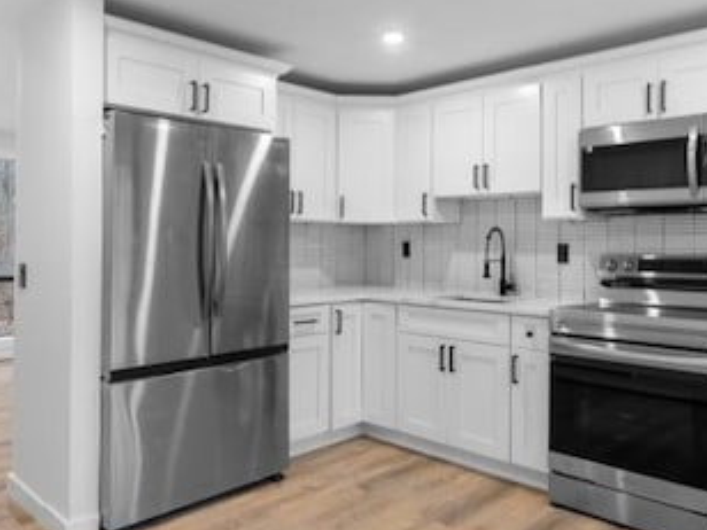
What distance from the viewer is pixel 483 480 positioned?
12.1ft

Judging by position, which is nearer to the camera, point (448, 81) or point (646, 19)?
point (646, 19)

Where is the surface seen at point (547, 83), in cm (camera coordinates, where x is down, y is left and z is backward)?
(-105, -113, -379)

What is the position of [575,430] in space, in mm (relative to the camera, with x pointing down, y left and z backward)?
(801, -1088, -3255)

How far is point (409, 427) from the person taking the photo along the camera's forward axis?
417cm

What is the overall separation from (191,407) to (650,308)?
2412 mm

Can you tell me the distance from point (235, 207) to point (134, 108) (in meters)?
0.67

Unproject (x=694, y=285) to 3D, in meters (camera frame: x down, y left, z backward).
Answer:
(0.11, -1.83, -3.49)

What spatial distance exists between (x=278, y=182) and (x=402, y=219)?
1.24 m

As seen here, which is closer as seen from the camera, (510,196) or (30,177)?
(30,177)

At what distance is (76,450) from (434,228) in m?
2.74

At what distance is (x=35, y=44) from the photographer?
3319mm

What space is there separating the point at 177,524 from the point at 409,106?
9.66ft

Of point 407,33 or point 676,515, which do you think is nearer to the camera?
point 676,515

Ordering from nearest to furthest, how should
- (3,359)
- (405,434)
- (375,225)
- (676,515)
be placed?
1. (676,515)
2. (405,434)
3. (375,225)
4. (3,359)

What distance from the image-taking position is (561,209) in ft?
12.3

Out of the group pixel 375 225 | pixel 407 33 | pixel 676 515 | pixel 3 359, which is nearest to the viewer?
pixel 676 515

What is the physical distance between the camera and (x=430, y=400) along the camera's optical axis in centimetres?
403

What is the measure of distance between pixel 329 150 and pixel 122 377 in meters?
2.22

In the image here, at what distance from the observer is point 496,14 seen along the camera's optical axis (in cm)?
325

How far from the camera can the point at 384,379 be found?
14.2 feet

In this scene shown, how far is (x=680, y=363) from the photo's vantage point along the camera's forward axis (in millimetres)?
2868

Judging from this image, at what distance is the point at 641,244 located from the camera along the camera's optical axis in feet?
12.3
